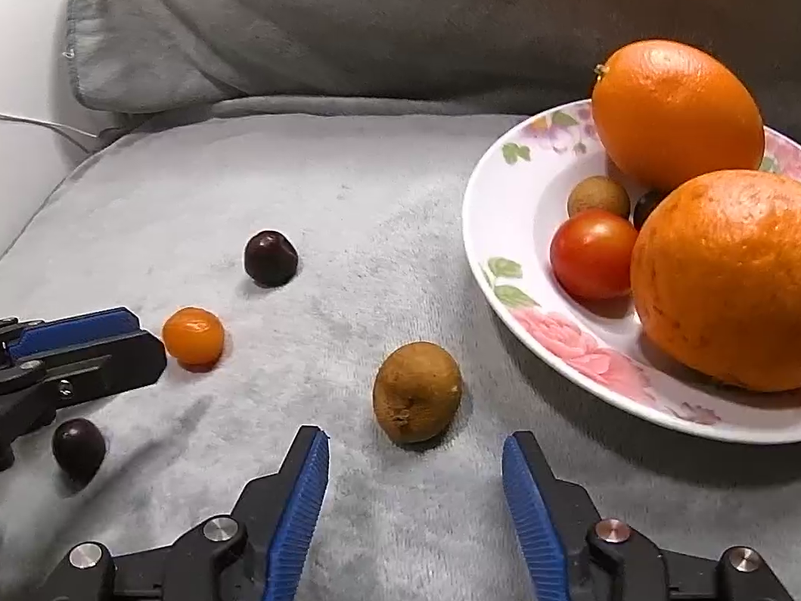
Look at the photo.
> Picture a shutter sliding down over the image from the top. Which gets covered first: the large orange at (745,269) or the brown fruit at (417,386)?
the large orange
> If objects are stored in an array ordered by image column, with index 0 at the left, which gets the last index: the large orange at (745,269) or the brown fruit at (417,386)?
the large orange
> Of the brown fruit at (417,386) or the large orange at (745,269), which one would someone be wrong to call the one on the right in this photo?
the brown fruit
